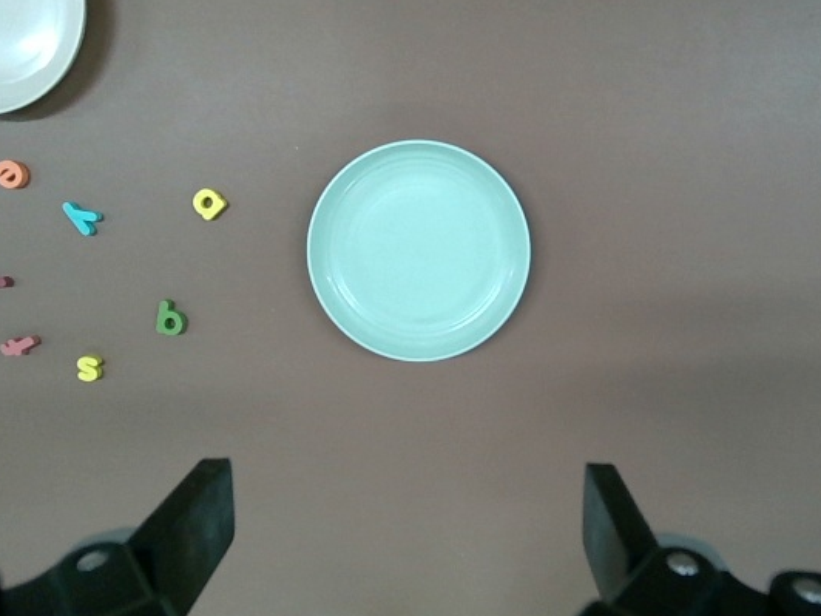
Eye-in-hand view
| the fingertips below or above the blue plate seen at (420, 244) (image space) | below |
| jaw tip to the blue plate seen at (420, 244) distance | 39.5 cm |
